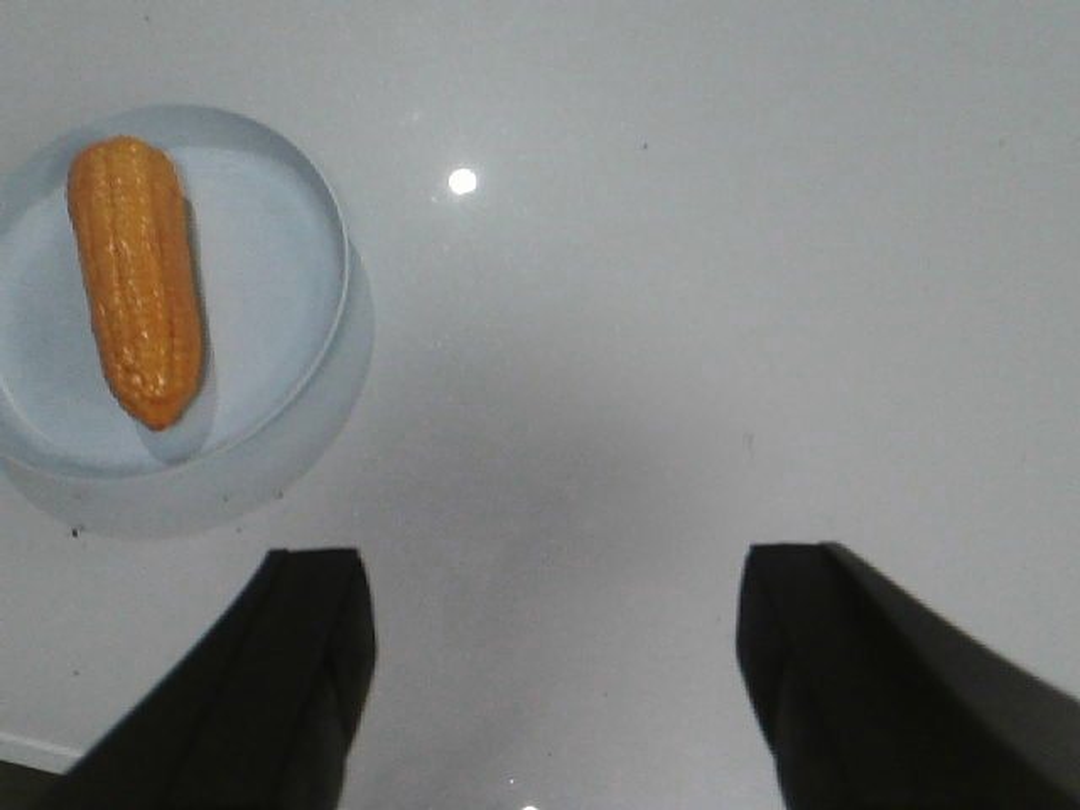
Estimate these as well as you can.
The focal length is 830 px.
Does the plate at x=279, y=269 need moving right or left to be centred horizontally in the frame?
(A) right
(B) left
-> (A)
Given the location of the corn at x=125, y=193, what camera-frame translation (left/right, up/down, forward/back) would bring the plate at x=279, y=269 to it?
(A) left by 5.4 centimetres, then down by 2.7 centimetres, then back by 3.4 centimetres
(B) right by 5.4 centimetres, then up by 2.7 centimetres, then back by 3.4 centimetres
(C) left by 5.4 centimetres, then up by 2.7 centimetres, then back by 3.4 centimetres
(D) right by 5.4 centimetres, then down by 2.7 centimetres, then back by 3.4 centimetres
-> (C)
